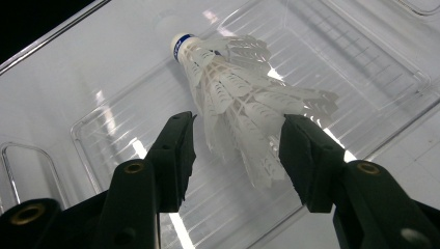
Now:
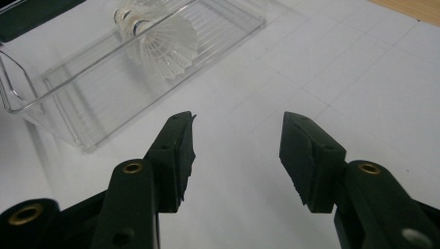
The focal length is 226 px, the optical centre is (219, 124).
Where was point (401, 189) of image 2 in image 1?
on the gripper
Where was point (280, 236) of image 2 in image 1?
out of view
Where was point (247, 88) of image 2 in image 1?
hidden
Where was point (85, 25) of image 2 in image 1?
[122, 41]
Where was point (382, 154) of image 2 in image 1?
out of view
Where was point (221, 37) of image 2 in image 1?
[346, 103]
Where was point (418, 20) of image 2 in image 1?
out of view
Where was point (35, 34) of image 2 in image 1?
[54, 49]
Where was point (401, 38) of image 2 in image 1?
out of view
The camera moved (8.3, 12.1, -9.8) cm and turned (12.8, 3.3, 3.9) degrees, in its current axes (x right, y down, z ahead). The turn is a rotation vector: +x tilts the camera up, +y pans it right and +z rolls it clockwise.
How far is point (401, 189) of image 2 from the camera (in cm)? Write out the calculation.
Same point in image 1: it moves with the camera, so can't triangulate
Depth by eye ≈ 6.0 cm
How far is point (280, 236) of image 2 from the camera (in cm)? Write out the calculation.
Same point in image 1: out of view, so can't triangulate
Depth by eye ≈ 16.0 cm
